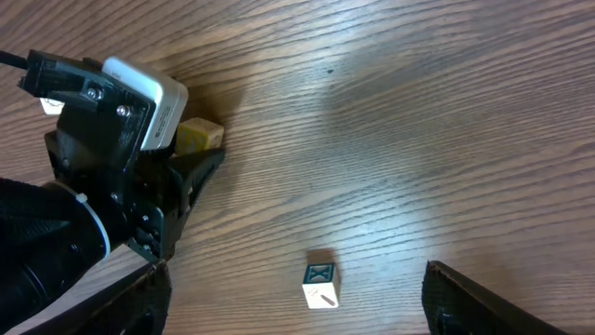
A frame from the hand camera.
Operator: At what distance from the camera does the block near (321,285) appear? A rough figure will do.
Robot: ~0.28 m
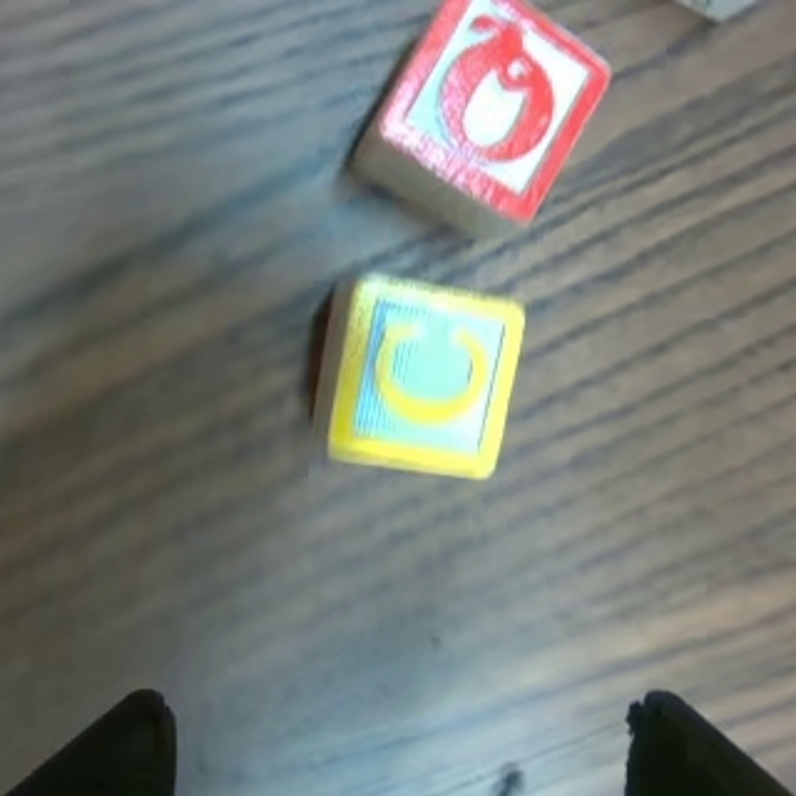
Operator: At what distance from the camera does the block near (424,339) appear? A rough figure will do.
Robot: ~0.13 m
